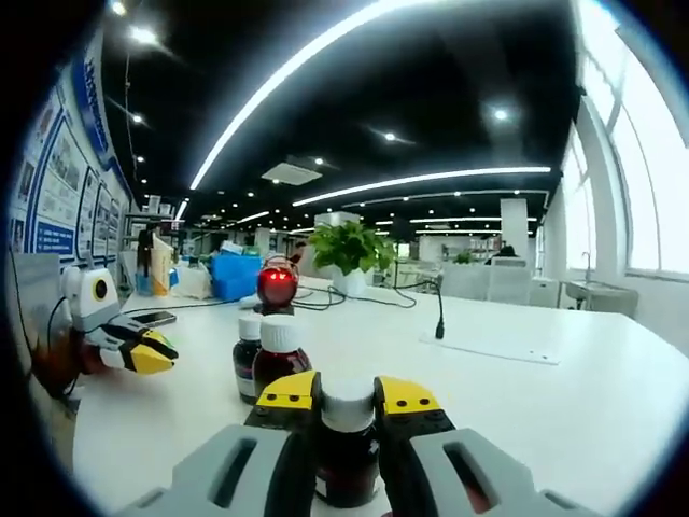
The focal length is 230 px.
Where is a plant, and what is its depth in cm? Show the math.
Pixel: (348, 247)
Endpoints: (315, 252), (390, 242)
Apparent size = √((390 − 315)² + (252 − 242)²) = 76 px
Real size ≈ 30.6 cm
Depth = focal length × real size ÷ apparent size = 230 × 30.6 ÷ 76 = 92.6 cm
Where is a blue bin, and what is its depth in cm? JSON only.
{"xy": [233, 271], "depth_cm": 65.0}
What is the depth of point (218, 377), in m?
0.238
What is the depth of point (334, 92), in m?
2.150
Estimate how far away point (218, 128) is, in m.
2.533
